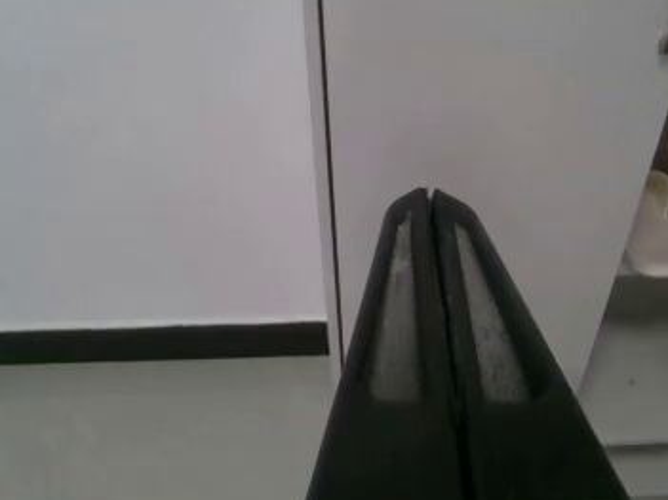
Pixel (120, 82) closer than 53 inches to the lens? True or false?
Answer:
True.
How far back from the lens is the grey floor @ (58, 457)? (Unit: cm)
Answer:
84.9 centimeters.
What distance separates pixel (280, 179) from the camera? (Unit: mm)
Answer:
750 millimeters.
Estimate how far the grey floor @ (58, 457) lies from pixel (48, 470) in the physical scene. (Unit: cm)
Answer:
1.9 centimeters.
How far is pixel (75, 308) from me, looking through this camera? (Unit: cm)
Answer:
88.6 centimeters.
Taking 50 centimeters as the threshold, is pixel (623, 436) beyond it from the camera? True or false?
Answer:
True.
